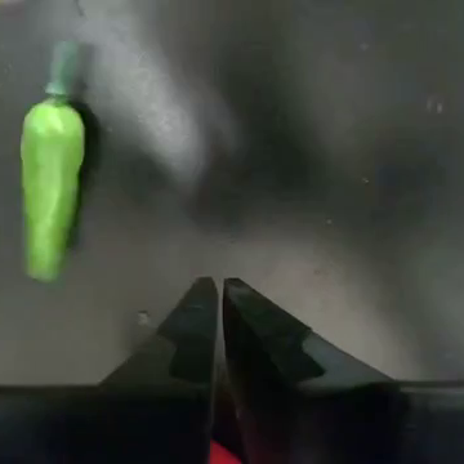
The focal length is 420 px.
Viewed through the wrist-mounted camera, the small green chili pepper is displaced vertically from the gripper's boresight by 2.7 cm up.
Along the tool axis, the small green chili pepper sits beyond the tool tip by 2.0 cm.
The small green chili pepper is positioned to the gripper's left.
